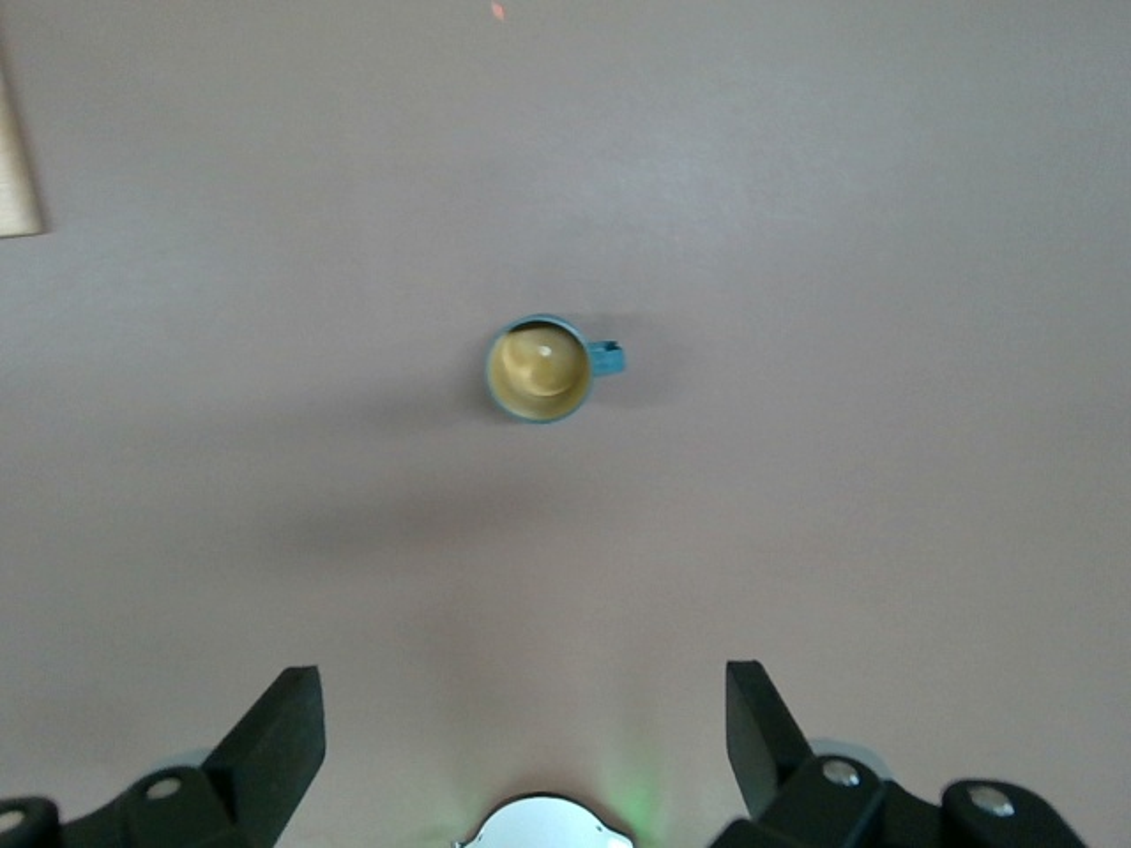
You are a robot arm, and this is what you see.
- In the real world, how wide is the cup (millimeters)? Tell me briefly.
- roughly 91 mm
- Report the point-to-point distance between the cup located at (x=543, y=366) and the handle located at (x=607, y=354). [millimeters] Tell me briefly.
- 68 mm
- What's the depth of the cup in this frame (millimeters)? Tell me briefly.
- That's 598 mm.
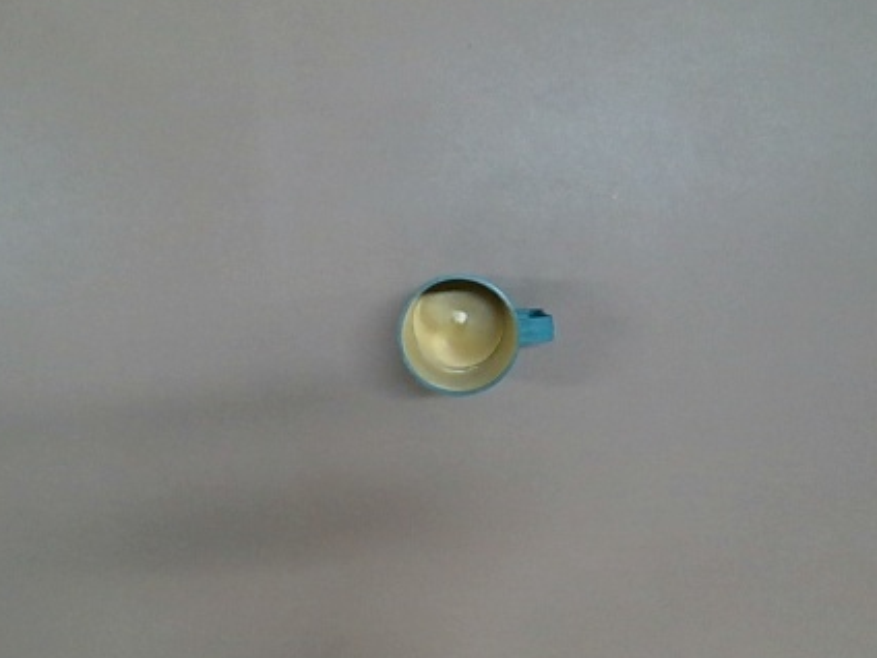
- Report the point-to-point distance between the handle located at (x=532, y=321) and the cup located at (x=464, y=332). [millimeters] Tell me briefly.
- 57 mm
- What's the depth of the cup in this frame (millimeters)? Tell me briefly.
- That's 621 mm.
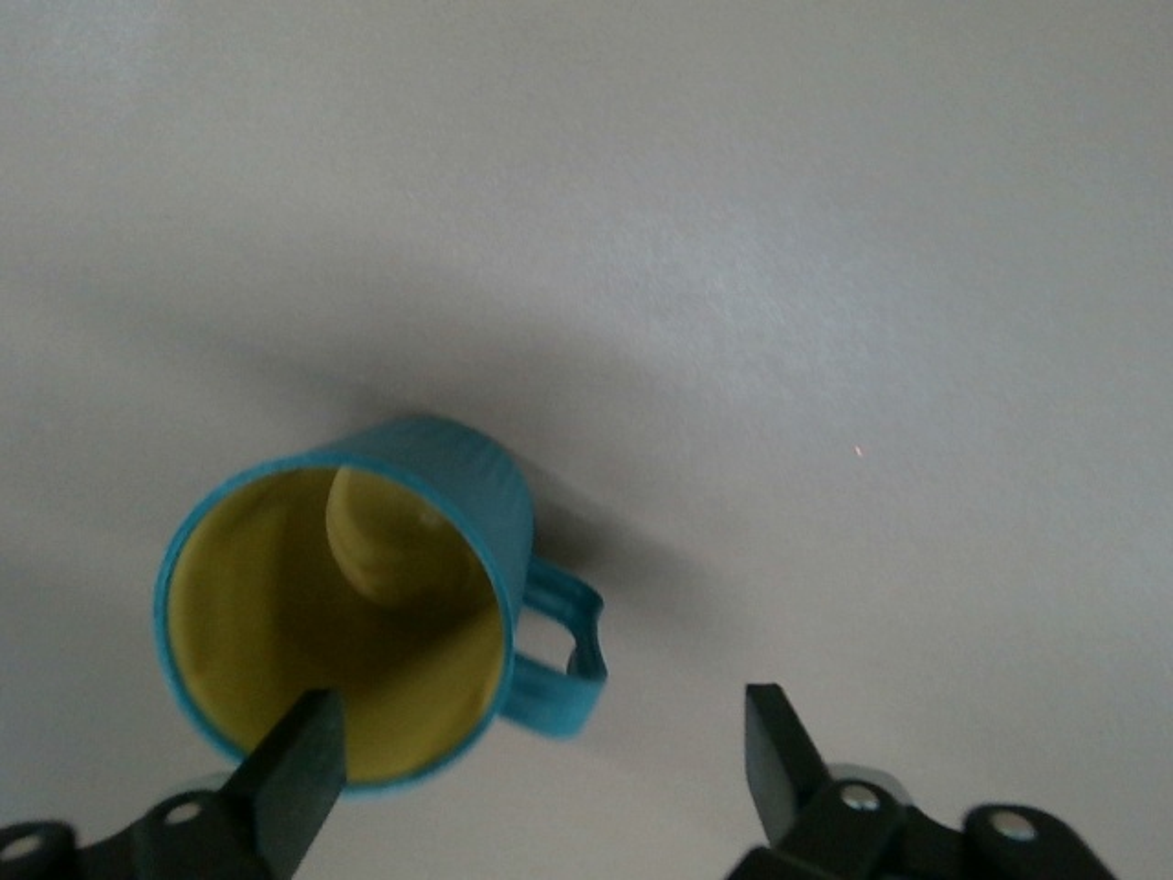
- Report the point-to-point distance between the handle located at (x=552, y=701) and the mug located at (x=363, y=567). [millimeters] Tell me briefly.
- 90 mm
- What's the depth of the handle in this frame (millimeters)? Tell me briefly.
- That's 198 mm.
